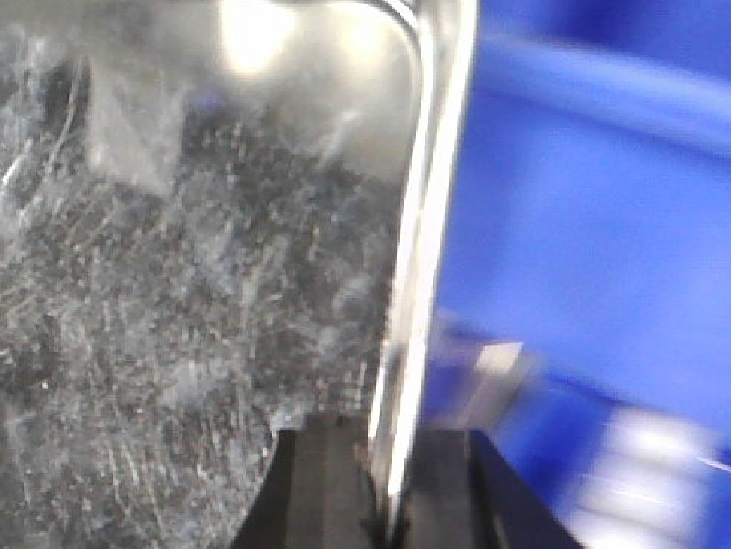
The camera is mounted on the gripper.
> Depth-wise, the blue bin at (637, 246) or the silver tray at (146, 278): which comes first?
the silver tray
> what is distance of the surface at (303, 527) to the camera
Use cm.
9 cm
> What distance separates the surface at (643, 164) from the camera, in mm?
266 mm
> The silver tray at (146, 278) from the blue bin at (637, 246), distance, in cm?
22 cm
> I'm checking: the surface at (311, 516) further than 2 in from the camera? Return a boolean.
true
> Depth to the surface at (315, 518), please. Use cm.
9 cm
